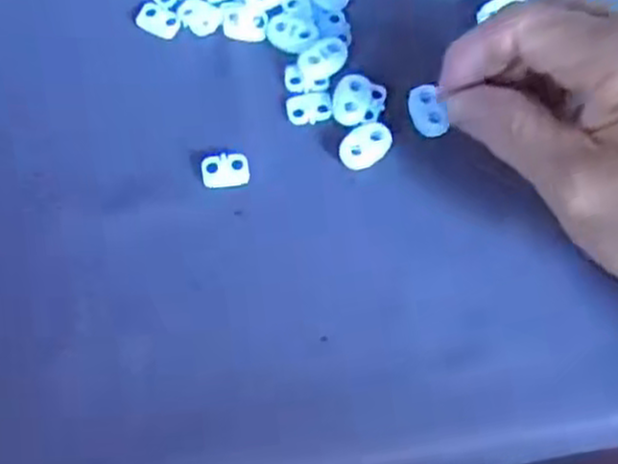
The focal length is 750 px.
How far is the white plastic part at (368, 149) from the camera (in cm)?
30.4
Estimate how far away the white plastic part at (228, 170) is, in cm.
30.5
